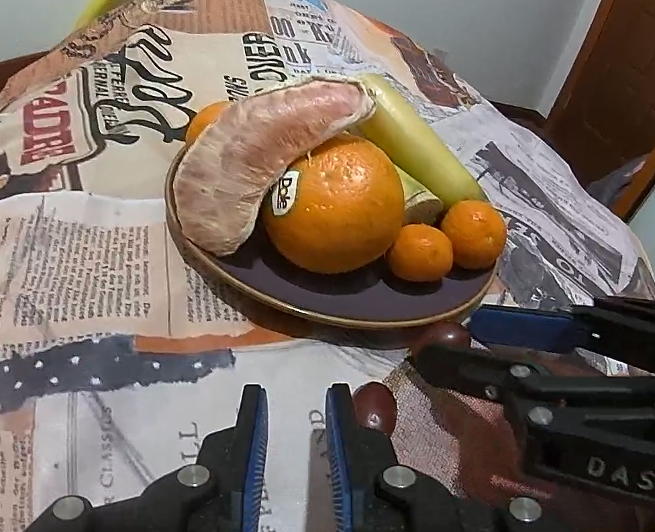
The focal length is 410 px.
I need to know: is the surface at column 481, row 177 over 10 cm from the camera? -> Yep.
Find the distance between the surface at column 170, row 382 and the surface at column 481, row 177. Measure in centimeters. Leave out the unit. -> 27.1
For this photo, is the surface at column 52, row 199 or the surface at column 189, row 365 closer to the camera? -> surface at column 189, row 365
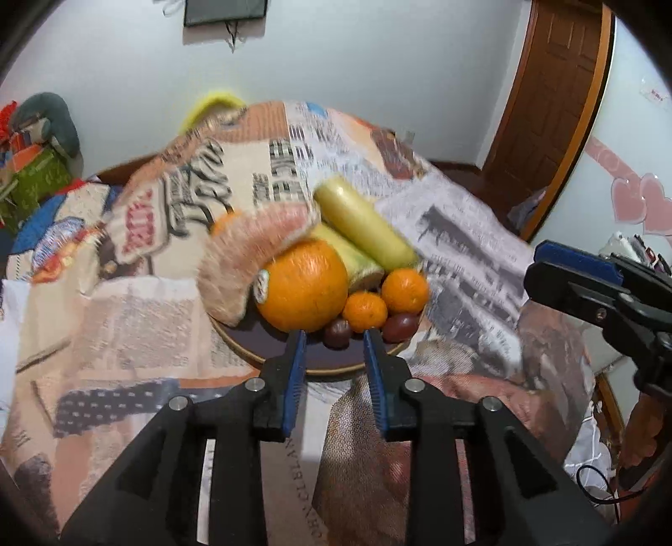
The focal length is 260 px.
I need to know: is the surface at column 212, row 402 over 13 cm from the camera? -> Nope.
Find the distance between the surface at column 212, row 402 and the surface at column 373, row 484. Measure in centimeters. Leave out the unit. -> 10.8
For this photo, is the surface at column 145, row 365 or the surface at column 276, row 124 closer to the camera? -> surface at column 145, row 365
